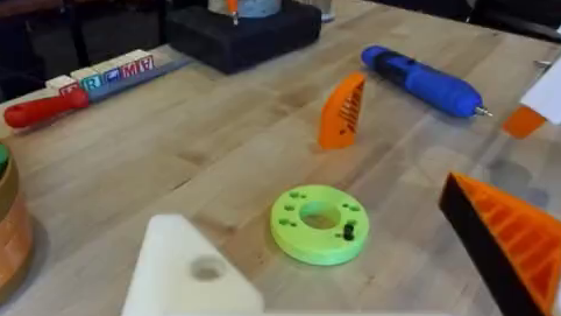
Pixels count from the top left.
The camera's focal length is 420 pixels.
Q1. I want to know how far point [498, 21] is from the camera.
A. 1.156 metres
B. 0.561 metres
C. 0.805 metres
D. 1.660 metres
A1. D. 1.660 metres

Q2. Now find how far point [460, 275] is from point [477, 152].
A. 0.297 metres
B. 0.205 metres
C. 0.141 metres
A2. B. 0.205 metres

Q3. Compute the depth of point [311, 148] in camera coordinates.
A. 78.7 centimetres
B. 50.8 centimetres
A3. B. 50.8 centimetres

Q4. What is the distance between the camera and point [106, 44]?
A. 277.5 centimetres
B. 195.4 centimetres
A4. A. 277.5 centimetres

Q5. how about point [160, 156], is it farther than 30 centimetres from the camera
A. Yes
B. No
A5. A. Yes

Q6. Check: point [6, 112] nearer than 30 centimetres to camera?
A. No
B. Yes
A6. A. No

